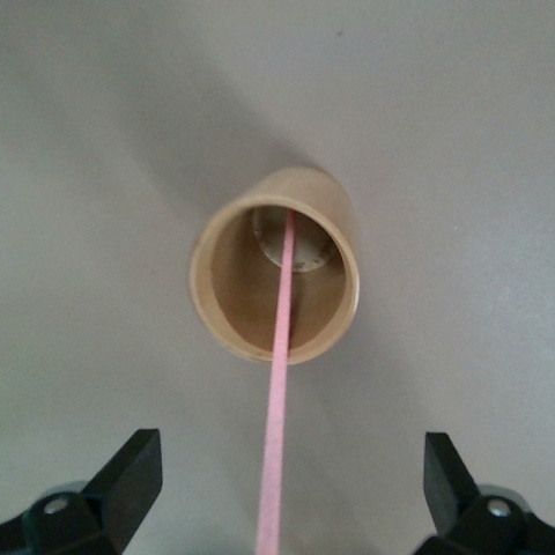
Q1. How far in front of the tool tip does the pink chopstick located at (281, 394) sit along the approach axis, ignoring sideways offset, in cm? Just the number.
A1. 3.3

